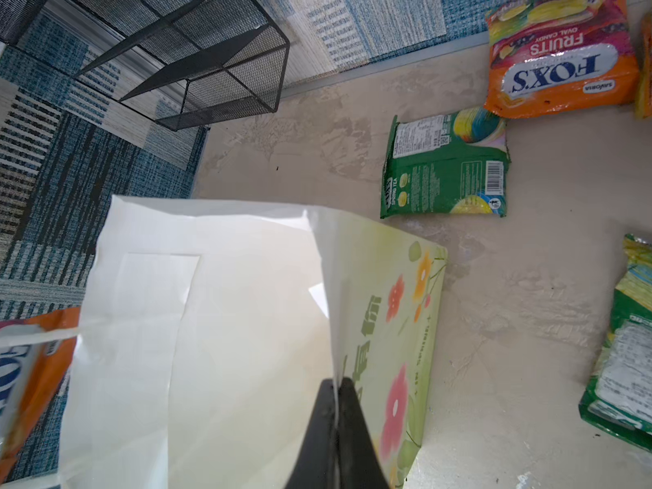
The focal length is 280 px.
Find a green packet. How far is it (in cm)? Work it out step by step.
Position in the image: (447, 153)
Endpoints: (385, 163), (509, 161)
Span in the image = sqrt((509 - 385)^2 + (163 - 161)^2) = 124 px
Physical span: about 14.5 cm
Depth = focal length * physical span / span in the image = 280 * 14.5 / 124 = 32.7 cm
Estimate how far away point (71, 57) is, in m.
0.55
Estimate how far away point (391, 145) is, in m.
0.38
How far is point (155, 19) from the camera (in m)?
0.51
